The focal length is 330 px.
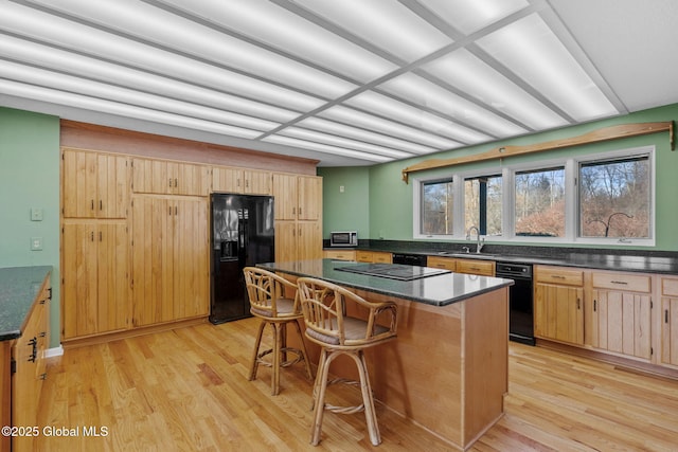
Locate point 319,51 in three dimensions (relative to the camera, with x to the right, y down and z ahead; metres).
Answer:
(-0.13, -1.14, 2.12)

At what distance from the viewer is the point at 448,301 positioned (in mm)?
1620

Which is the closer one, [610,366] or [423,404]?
[423,404]

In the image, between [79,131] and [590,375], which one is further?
[79,131]

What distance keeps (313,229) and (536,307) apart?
10.8ft

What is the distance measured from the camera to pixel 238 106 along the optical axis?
9.91ft

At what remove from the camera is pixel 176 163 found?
414 cm

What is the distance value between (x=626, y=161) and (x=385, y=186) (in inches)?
131

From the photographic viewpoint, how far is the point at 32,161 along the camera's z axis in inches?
127

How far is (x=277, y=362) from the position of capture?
2.46 meters

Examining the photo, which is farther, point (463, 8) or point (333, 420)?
point (333, 420)

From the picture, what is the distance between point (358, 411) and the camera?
6.61 ft

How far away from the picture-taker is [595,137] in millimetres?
3506

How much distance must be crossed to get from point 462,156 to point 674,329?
9.67ft

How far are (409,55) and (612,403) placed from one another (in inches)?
111

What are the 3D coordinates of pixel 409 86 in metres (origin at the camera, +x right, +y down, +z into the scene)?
(0.57, -1.13, 2.63)

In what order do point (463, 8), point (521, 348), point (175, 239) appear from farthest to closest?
point (175, 239) > point (521, 348) > point (463, 8)

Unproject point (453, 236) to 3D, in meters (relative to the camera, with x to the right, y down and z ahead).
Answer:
(1.77, 0.16, 5.02)

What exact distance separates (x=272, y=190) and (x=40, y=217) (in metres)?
2.65

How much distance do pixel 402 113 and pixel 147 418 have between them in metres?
3.24

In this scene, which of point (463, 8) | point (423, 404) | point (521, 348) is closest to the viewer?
point (463, 8)

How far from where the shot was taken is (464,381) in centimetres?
182

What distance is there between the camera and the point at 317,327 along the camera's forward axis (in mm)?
1963
